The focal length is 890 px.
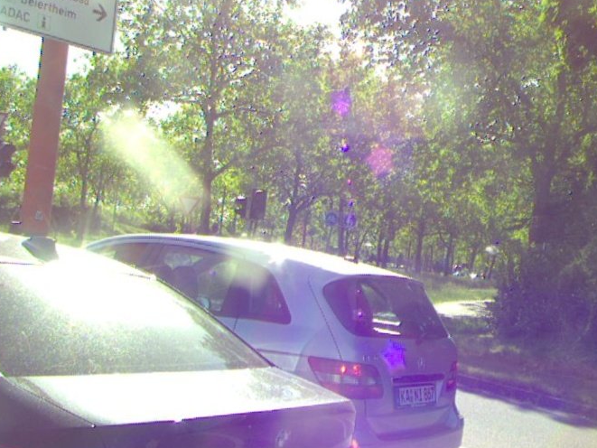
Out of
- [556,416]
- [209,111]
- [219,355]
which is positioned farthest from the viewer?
[209,111]

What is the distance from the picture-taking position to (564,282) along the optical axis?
16.8m

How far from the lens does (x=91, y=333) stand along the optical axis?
9.67 ft

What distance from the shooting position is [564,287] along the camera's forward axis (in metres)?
17.0

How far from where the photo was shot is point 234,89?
126 feet

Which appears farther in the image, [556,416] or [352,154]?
[352,154]

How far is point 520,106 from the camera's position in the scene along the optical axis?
104 feet

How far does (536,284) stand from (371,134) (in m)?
14.7

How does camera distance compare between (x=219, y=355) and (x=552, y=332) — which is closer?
(x=219, y=355)

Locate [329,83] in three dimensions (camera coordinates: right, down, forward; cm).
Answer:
(122, -513, 3419)

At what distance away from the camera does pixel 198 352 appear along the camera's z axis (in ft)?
10.4

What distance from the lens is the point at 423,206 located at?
3017cm

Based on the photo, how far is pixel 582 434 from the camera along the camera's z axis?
404 inches

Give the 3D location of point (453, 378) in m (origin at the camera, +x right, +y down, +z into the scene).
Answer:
(1.06, 1.00, 5.93)

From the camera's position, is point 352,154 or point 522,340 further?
point 352,154

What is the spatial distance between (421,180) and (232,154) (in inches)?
368

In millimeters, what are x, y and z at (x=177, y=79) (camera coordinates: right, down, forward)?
(-4458, -5170, 33943)

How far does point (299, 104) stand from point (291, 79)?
4.99ft

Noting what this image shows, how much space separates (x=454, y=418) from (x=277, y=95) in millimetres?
29706

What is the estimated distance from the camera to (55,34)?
44.3 feet

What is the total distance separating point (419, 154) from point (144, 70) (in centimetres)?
1088

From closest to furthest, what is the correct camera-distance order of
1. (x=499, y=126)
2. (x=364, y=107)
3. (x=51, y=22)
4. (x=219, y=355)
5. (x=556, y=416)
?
(x=219, y=355)
(x=556, y=416)
(x=51, y=22)
(x=499, y=126)
(x=364, y=107)

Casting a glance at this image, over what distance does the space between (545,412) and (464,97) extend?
19391mm
